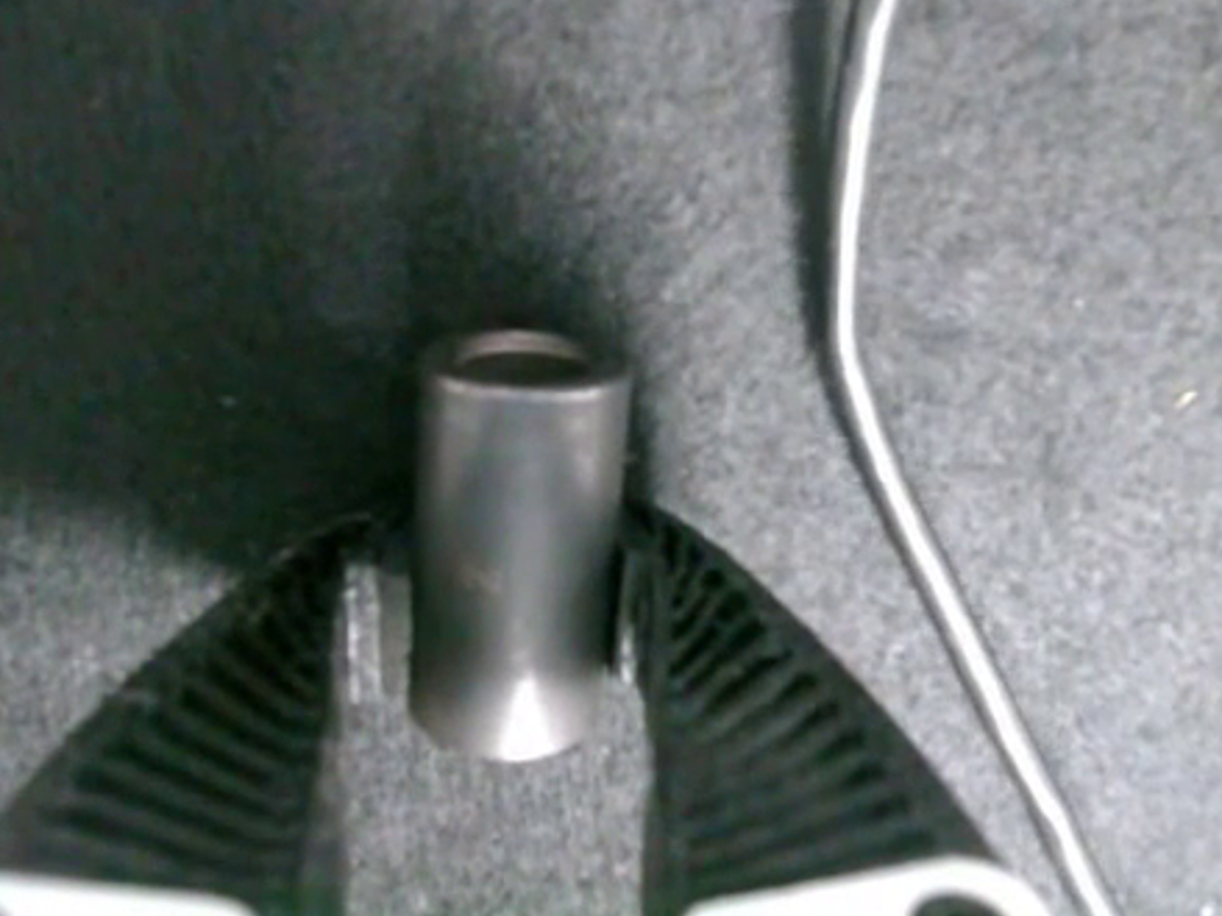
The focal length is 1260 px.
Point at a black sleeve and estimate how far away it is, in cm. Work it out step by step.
Position in the image: (521, 533)
Edge pixels: (510, 761), (526, 330)
Size in the image = sqrt((526 - 510)^2 + (761 - 330)^2) = 431 px
Actual size ≈ 3.8 cm
Depth = focal length * actual size / size in the image = 1260 * 3.8 / 431 = 11.1 cm
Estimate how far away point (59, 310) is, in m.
0.116
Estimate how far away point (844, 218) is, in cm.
11.5
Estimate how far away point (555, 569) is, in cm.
10.7
